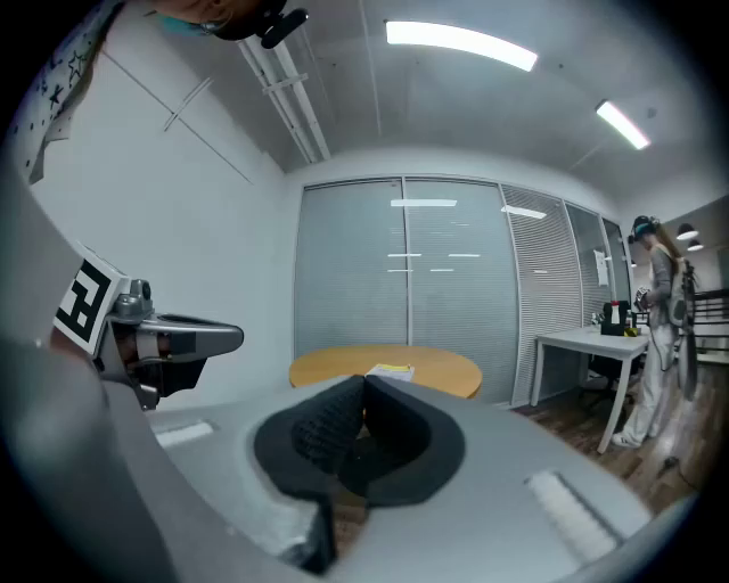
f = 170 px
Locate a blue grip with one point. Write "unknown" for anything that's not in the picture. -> unknown
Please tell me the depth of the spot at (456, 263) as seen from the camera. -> 4.8 feet
